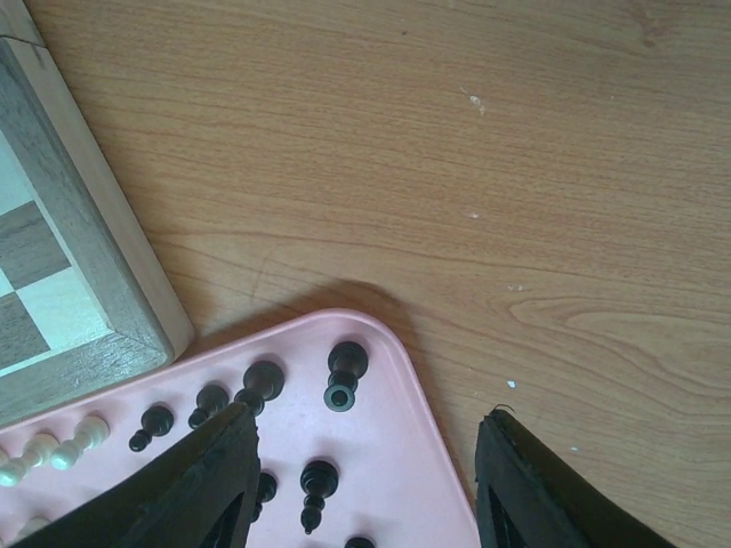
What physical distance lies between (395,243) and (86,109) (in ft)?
0.490

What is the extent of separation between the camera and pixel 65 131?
0.596 feet

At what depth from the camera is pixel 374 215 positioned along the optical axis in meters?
0.199

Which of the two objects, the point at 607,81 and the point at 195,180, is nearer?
the point at 607,81

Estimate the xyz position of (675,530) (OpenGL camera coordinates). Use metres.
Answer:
(0.159, -0.132, -0.228)

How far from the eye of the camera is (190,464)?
2.80 inches

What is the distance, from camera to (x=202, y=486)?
0.246ft

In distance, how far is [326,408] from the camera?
8.70 inches

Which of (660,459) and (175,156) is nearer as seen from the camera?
(175,156)

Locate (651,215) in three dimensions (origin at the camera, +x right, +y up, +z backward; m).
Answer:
(0.122, 0.025, -0.190)

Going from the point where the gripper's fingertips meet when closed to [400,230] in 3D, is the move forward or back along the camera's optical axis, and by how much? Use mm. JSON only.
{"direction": "forward", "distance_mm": 104}

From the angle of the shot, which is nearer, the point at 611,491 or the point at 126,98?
the point at 126,98

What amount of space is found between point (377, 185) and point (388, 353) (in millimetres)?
77

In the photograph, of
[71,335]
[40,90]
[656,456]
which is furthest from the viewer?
[656,456]

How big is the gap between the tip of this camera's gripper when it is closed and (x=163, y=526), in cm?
4.4

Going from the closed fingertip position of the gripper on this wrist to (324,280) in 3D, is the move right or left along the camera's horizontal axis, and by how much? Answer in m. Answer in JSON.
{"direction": "left", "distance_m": 0.020}

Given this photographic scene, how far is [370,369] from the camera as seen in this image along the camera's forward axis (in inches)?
8.42

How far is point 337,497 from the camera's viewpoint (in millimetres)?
234

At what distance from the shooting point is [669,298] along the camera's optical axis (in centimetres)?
19.8

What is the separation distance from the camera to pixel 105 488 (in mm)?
243

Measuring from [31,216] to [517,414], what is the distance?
0.770 ft

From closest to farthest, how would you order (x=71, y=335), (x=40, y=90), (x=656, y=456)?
1. (x=40, y=90)
2. (x=71, y=335)
3. (x=656, y=456)

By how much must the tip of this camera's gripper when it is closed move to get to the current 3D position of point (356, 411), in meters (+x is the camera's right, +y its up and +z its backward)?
(-0.006, -0.034, -0.125)

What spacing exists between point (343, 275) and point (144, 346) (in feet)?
0.304

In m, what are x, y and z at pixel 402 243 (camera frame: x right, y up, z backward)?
(0.016, 0.013, -0.201)

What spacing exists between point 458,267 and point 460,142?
54 mm

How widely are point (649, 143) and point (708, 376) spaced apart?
0.112m
